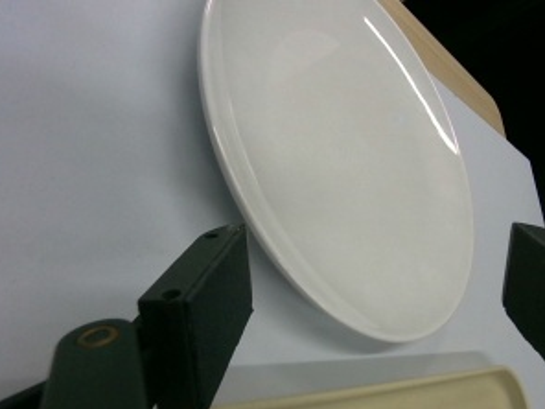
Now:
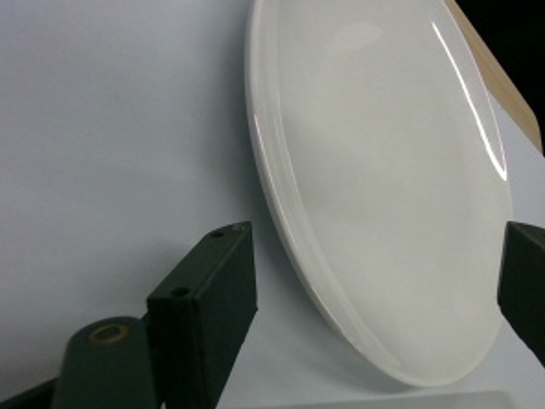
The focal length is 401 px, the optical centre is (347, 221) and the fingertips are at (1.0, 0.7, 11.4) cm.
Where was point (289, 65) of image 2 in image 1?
[240, 76]
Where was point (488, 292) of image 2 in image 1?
[452, 260]
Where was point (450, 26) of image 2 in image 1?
[386, 22]
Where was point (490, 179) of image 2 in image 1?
[445, 159]
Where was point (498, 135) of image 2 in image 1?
[446, 116]
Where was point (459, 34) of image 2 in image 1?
[396, 27]
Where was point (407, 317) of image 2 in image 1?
[377, 287]
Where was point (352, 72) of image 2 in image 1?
[298, 76]
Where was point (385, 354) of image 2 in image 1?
[364, 321]
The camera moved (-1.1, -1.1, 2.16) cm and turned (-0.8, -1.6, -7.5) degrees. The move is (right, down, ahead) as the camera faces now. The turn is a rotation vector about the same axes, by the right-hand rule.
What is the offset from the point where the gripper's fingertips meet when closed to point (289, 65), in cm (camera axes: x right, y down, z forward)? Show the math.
Match in image 1: (240, 76)
Lens distortion: small
Corrected for the turn = (240, 76) rotated by (0.8, 1.6, 7.5) degrees = (271, 59)
Shift in x = 271 - 289 = -18 px
Pixels from centre = 271 - 347 = -76 px
Depth = (focal length * move right - pixels from centre * move ahead) / shift = (401 * (-1.1) - (-76) * 2.16) / (-18) = (-441.1 - (-164.16)) / (-18) = -276.94 / (-18) = 15.4 cm
Right of the camera = (x - centre x) * depth / focal length = (289 - 347) * 15.4 / 401 = -2.2 cm
Down from the camera = (y - centre y) * depth / focal length = (65 - 221) * 15.4 / 401 = -6.0 cm
Offset = (right, down, depth) - fingertips = (-2.2, -6.0, 15.4) - (1.0, 0.7, 11.4) = (-3.2, -6.7, 4.0) cm
Between the fingers? no
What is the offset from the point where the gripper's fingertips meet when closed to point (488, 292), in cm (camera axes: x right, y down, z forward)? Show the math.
Match in image 1: (452, 260)
Lens distortion: small
Corrected for the turn = (452, 260) rotated by (0.8, 1.6, 7.5) degrees = (458, 269)
Shift in x = 458 - 488 = -30 px
Pixels from centre = 458 - 347 = 111 px
Depth = (focal length * move right - pixels from centre * move ahead) / shift = (401 * (-1.1) - 111 * 2.16) / (-30) = (-441.1 - 239.76) / (-30) = -680.86 / (-30) = 22.7 cm
Right of the camera = (x - centre x) * depth / focal length = (488 - 347) * 22.7 / 401 = 8.0 cm
Down from the camera = (y - centre y) * depth / focal length = (292 - 221) * 22.7 / 401 = 4.0 cm
Offset = (right, down, depth) - fingertips = (8.0, 4.0, 22.7) - (1.0, 0.7, 11.4) = (7.0, 3.3, 11.3) cm
Between the fingers? no
